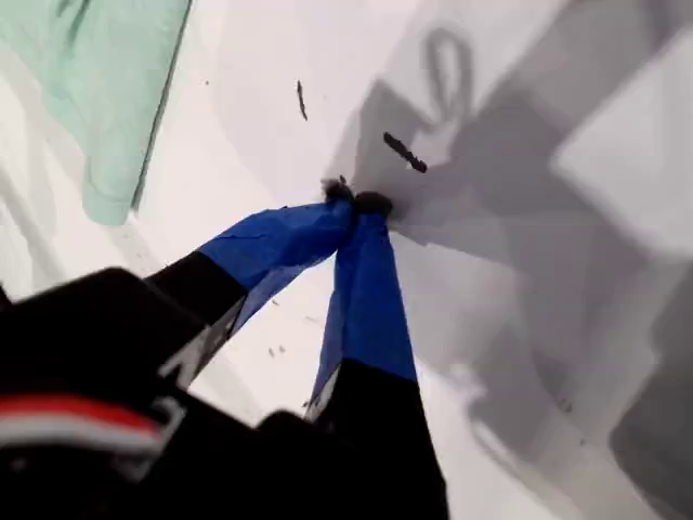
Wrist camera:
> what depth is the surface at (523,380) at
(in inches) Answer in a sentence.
The distance from the camera to the surface at (523,380) is 6 in.
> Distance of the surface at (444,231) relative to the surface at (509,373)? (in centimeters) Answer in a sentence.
The distance of the surface at (509,373) from the surface at (444,231) is about 4 cm.
